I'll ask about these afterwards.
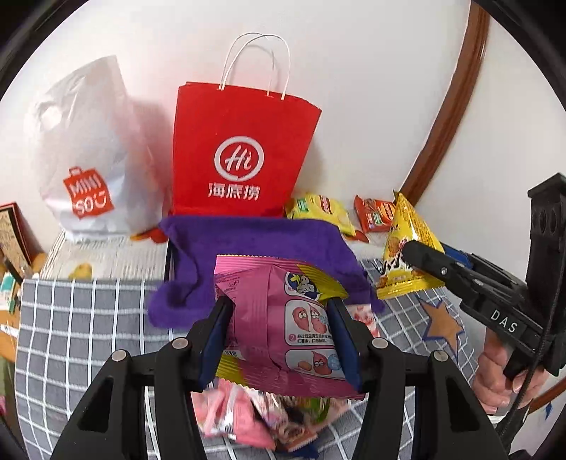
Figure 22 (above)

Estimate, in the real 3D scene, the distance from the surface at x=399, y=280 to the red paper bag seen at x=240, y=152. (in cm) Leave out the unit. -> 30.1
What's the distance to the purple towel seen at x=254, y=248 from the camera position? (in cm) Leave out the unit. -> 41.0
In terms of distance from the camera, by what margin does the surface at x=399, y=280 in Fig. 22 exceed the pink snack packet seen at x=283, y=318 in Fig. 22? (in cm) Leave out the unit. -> 6.4
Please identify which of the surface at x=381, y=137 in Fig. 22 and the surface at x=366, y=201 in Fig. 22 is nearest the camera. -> surface at x=381, y=137 in Fig. 22
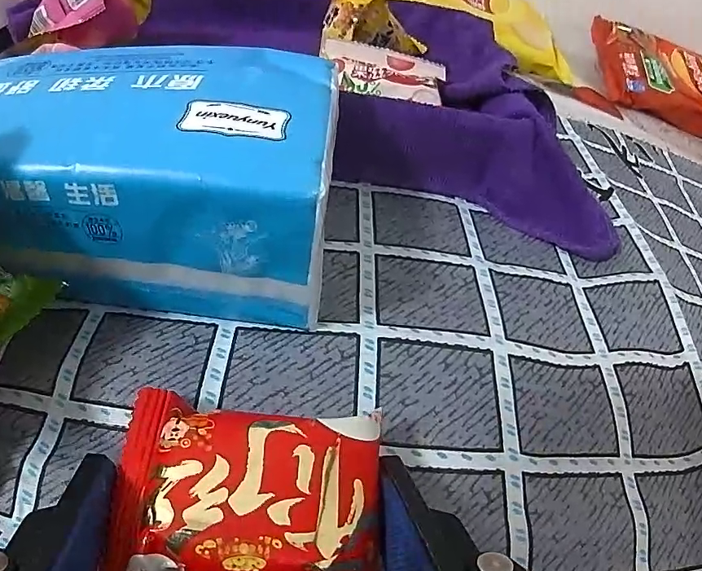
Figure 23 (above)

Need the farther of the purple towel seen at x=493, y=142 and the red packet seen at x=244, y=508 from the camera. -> purple towel
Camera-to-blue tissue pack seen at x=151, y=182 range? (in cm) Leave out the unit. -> 10.8
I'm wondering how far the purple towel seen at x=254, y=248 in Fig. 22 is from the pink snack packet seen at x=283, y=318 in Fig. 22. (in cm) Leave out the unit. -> 32.3
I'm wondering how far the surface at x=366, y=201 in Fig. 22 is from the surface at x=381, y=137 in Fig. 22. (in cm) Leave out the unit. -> 19.8
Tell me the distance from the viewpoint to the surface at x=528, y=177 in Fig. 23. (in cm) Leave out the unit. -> 19.6
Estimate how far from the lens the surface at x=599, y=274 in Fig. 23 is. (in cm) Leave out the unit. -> 18.9
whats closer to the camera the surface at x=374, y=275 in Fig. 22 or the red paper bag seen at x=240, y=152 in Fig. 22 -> red paper bag seen at x=240, y=152 in Fig. 22
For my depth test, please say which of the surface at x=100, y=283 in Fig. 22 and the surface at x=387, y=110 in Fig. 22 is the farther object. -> surface at x=387, y=110 in Fig. 22
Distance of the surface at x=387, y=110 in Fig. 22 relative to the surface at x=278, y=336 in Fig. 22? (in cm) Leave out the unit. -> 59.1
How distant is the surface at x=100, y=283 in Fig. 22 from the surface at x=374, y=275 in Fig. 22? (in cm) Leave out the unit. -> 51.8
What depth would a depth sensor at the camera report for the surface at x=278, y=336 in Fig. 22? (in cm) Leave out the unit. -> 8.8
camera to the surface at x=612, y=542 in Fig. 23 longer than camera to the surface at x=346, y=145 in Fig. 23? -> Nope.
